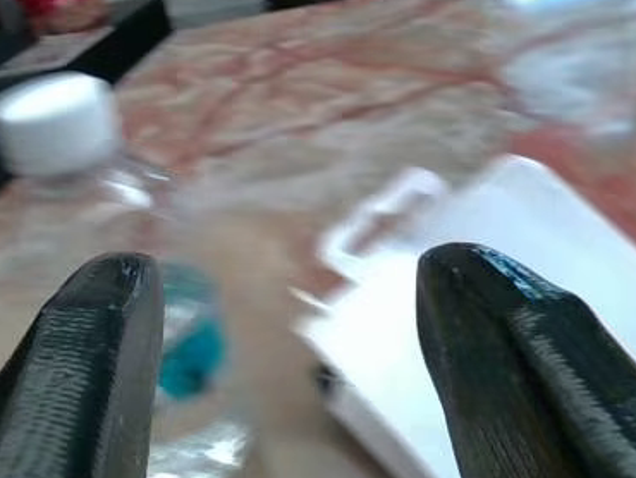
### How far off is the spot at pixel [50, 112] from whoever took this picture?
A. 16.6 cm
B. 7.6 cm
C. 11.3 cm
A.

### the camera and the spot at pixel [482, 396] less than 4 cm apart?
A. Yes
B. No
B.

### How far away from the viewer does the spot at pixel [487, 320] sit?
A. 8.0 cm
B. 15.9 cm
A.

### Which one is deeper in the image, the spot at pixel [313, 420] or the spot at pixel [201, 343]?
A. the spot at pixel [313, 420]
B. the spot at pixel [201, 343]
A.

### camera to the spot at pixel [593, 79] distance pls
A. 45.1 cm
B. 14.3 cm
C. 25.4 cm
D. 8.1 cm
A.

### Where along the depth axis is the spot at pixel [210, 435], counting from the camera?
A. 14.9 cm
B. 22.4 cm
B.

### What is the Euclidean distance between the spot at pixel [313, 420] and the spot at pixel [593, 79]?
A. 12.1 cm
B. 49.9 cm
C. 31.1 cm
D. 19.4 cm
C.

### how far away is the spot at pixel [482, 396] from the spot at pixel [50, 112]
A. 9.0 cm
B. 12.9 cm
B.

